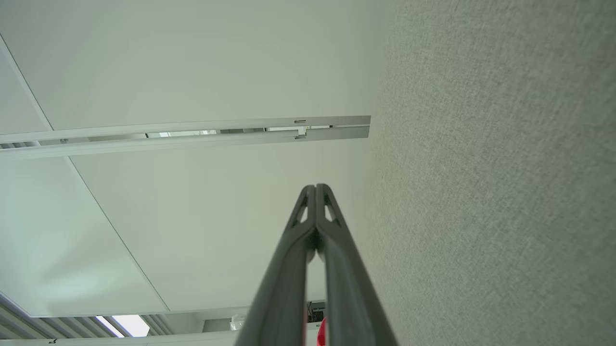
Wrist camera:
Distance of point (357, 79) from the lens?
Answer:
approximately 68.3 centimeters
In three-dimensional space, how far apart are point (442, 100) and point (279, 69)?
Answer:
approximately 54.3 centimeters
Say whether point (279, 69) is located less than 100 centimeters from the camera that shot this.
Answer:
yep
